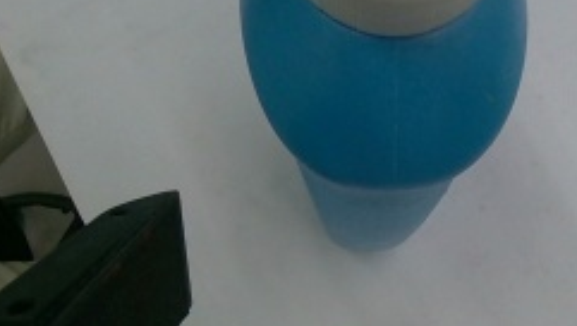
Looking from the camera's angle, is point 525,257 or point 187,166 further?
point 187,166

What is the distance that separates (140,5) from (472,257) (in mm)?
207

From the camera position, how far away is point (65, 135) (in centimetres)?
26.8

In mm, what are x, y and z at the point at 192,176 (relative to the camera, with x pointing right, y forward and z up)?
(-44, 257, -6)

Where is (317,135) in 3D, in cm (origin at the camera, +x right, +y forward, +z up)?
(0.5, 8.8, 0.5)

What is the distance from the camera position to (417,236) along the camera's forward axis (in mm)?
238

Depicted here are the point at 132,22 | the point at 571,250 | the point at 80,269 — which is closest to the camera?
the point at 80,269

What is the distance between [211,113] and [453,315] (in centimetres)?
14.9

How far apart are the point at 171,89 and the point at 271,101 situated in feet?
0.61

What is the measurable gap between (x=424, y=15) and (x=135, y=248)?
0.05 m

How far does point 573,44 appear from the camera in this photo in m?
0.25

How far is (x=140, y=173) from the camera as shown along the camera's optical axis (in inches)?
10.23

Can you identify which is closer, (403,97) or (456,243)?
(403,97)

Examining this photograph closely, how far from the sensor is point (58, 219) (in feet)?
2.84

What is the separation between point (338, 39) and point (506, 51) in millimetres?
29

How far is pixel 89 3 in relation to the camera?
28.4 centimetres

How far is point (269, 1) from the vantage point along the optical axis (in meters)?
0.09

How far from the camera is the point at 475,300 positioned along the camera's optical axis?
227 mm

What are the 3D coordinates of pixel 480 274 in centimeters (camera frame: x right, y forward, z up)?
(8.9, 23.0, -5.2)

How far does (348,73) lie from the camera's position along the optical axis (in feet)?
0.27

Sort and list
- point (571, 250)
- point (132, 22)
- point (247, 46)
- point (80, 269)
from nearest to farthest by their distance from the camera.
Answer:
1. point (80, 269)
2. point (247, 46)
3. point (571, 250)
4. point (132, 22)

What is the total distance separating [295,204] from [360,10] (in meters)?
0.18

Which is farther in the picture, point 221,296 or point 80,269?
point 221,296
